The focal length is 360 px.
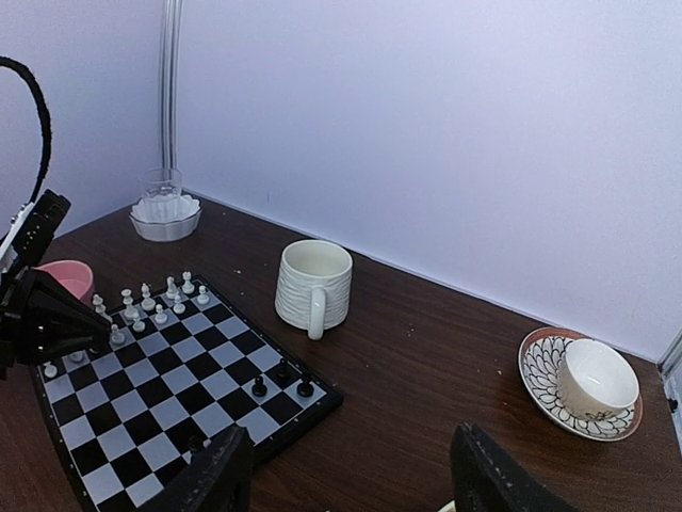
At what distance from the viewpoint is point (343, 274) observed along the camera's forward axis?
0.441m

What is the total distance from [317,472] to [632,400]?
366 millimetres

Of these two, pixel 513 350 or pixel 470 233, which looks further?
pixel 470 233

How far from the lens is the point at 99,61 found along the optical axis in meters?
0.540

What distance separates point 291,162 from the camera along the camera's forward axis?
26.77 inches

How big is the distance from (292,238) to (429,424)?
426 millimetres

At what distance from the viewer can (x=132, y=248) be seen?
0.558 m

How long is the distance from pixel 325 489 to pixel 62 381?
29.9 centimetres

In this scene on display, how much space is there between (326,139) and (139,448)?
1.821 ft

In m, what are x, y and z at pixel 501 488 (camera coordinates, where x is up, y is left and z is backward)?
(-0.051, -0.033, -0.062)

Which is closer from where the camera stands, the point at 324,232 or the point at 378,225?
the point at 378,225

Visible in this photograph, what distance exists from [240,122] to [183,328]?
0.464 m

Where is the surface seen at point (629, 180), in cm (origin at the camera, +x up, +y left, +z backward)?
(11.1, -43.9, -43.4)

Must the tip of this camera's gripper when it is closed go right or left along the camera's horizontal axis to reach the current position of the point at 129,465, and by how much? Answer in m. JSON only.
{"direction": "left", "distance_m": 0.193}

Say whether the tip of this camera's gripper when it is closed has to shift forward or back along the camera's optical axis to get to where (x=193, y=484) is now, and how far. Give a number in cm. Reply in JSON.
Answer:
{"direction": "back", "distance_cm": 3.1}

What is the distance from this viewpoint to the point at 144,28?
1.971 ft

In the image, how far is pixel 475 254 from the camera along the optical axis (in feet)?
1.953

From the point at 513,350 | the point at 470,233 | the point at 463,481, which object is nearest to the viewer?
the point at 463,481

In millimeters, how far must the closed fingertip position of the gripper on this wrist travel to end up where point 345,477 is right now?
255

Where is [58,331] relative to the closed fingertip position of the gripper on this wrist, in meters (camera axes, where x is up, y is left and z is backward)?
(-0.011, 0.244, -0.140)

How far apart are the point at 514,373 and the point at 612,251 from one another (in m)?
0.271

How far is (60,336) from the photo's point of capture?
234mm

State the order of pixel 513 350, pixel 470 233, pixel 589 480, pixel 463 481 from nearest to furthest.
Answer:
pixel 463 481, pixel 589 480, pixel 513 350, pixel 470 233

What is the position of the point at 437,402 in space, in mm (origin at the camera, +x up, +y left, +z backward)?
(-174, -106, -388)

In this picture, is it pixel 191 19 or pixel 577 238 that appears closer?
pixel 577 238

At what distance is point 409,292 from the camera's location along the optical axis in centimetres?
57.5

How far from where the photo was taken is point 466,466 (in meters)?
0.083
